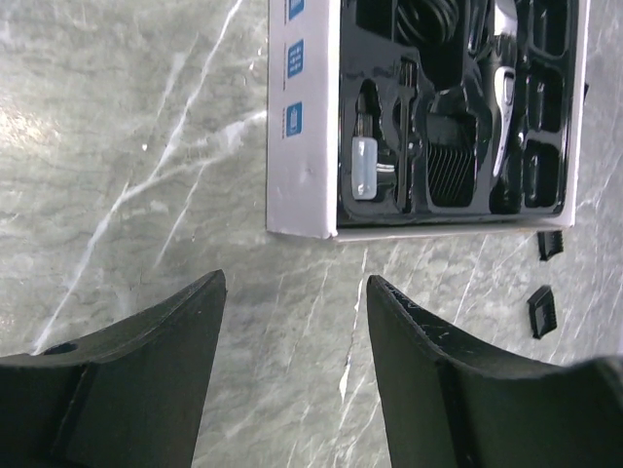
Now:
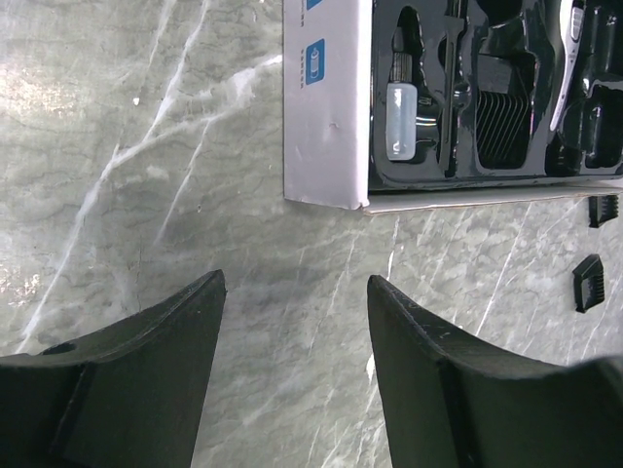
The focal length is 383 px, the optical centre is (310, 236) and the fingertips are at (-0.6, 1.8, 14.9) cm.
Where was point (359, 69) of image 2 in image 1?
[329, 127]
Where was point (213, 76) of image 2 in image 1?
[209, 127]
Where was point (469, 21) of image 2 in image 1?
[419, 89]
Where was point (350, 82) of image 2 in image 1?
[322, 137]
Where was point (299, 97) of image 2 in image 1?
[280, 147]
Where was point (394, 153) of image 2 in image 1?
[359, 193]
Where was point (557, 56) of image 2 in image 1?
[494, 116]
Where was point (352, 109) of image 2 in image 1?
[324, 158]
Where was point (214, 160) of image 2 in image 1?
[207, 197]
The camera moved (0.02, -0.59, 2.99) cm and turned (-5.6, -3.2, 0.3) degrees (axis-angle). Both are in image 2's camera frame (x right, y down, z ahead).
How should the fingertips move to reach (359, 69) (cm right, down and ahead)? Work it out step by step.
Same point in image 1: (329, 127)
Lens distortion: small, but the parallax is too slight for a reliable depth
Estimated depth ≈ 13.5 cm
Right of the camera = (x − centre x) × depth ÷ focal length = (359 − 310) × 13.5 ÷ 383 = 1.7 cm
Down from the camera = (y − centre y) × depth ÷ focal length = (69 − 236) × 13.5 ÷ 383 = -5.9 cm
Offset = (right, down, depth) − fingertips = (1.7, -5.9, 13.5) − (-0.6, 1.8, 14.9) = (2.3, -7.7, -1.4) cm
Would closing now pinch that exact spot? no
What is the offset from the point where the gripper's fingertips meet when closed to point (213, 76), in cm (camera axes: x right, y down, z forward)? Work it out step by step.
Same point in image 1: (209, 127)
Lens distortion: small
Without the rotation = (209, 127) rotated by (5.6, 3.2, -0.3) degrees = (228, 88)
Shift in x = 228 − 213 = 15 px
Pixels from centre = 228 − 310 = -82 px
Depth = (focal length × move right − pixels from centre × move ahead) ÷ shift = (383 × 0.02 − (-82) × 2.99) ÷ 15 = (7.66 − (-245.18)) ÷ 15 = 252.84 ÷ 15 = 16.9 cm
Right of the camera = (x − centre x) × depth ÷ focal length = (213 − 310) × 16.9 ÷ 383 = -4.3 cm
Down from the camera = (y − centre y) × depth ÷ focal length = (76 − 236) × 16.9 ÷ 383 = -7.1 cm
Offset = (right, down, depth) − fingertips = (-4.3, -7.1, 16.9) − (-0.6, 1.8, 14.9) = (-3.7, -8.9, 2.0) cm
Would closing now pinch that exact spot? no
